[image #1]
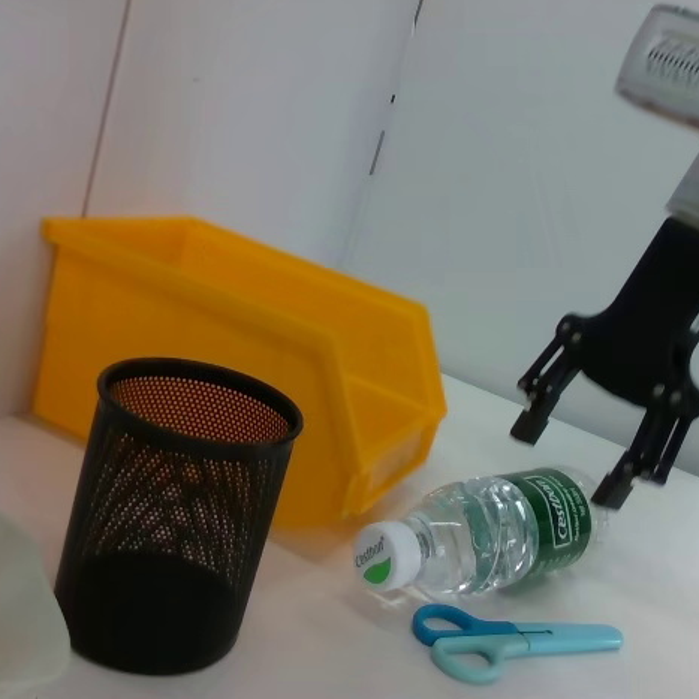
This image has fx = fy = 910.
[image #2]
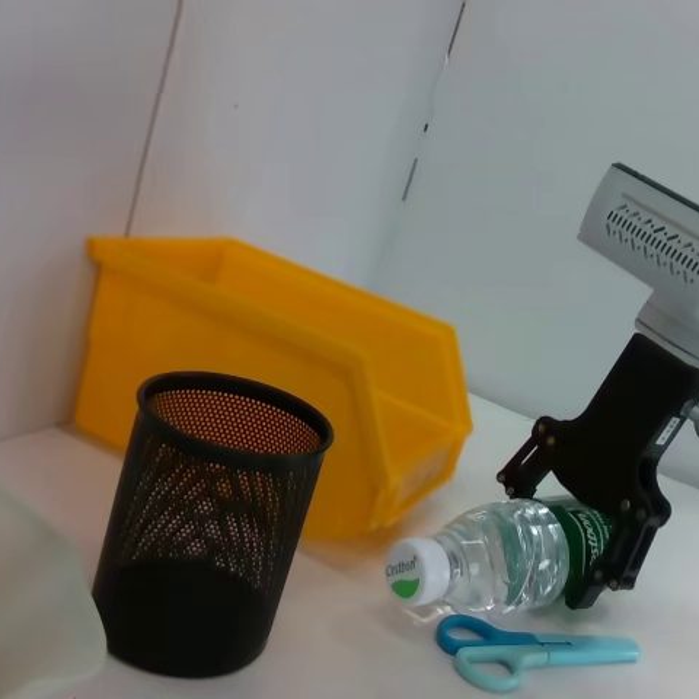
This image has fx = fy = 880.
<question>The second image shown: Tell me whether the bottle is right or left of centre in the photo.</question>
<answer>right</answer>
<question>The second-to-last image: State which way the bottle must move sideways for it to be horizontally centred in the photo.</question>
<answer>left</answer>
